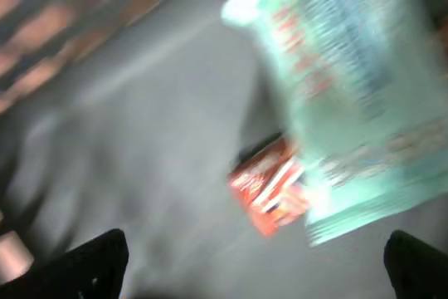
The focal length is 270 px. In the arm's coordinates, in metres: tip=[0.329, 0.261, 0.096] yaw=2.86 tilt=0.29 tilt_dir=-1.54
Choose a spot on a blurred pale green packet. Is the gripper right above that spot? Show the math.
Blurred pale green packet: pixel (377, 108)
Spot straight below the gripper: (261, 190)
Gap right in the image ≈ 0.051 m
Gap up in the image ≈ 0.048 m
Image right, in the arm's axes = (cos(yaw), sin(yaw)) = (cos(2.86), sin(2.86)) = (-0.961, 0.278)
Image up, in the arm's axes = (-sin(yaw), cos(yaw)) = (-0.278, -0.961)
Move = gap right · image right + gap up · image up = 0.051 · (-0.961, 0.278) + 0.048 · (-0.278, -0.961) = (-0.062, -0.032) m
New position = tip + move = (0.329, 0.261) + (-0.062, -0.032) = (0.267, 0.229) m
Length of the move = √((-0.062)² + (-0.032)²) = 0.070 m
Lined up (within 0.02 m)? 0.070 ≥ 0.02, so no
